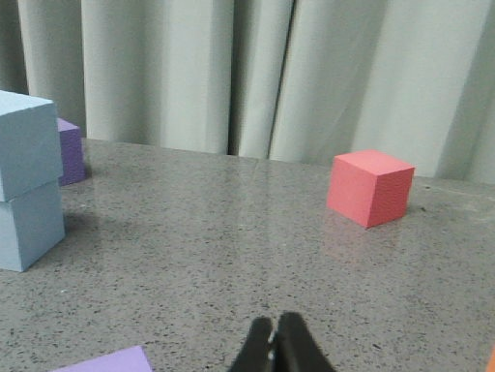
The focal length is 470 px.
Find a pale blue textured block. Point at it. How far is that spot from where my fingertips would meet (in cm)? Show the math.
Where the fingertips would meet: pixel (287, 352), depth ≈ 11.7 cm
Pale blue textured block: pixel (14, 155), depth ≈ 33.9 cm
Forward = object depth − fingertip depth = 33.9 − 11.7 = 22.2 cm
Right of the fingertips ≈ -18.7 cm
Down from the fingertips ≈ -7.8 cm
Straight-line distance = √(forward² + right² + down²) = √(22.2² + (-18.7)² + (-7.8)²) = 30.1 cm
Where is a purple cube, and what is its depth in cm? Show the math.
Pixel: (69, 131)
Edges: (71, 123), (72, 182)
Size in the image = √((72 − 71)² + (182 − 123)²) = 59 px
True size ≈ 6.3 cm
Distance from the camera = focal length × true size ÷ size in the image = 470 × 6.3 ÷ 59 = 50.2 cm
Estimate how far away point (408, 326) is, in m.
0.354
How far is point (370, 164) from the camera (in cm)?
49.4
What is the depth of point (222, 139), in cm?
65.6
